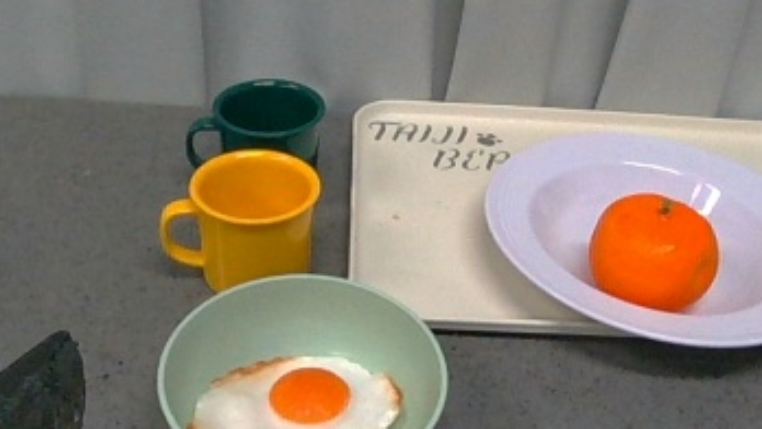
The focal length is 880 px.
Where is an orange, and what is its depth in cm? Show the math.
Location: (655, 257)
Endpoints: (593, 231), (714, 271)
Apparent size = √((714 − 593)² + (271 − 231)²) = 127 px
True size ≈ 7.3 cm
Depth = focal length × true size ÷ apparent size = 880 × 7.3 ÷ 127 = 50.6 cm
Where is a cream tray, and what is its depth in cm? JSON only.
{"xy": [428, 158], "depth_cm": 67.8}
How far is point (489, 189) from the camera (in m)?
0.598
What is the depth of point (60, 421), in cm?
9.2
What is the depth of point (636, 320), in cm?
49.2
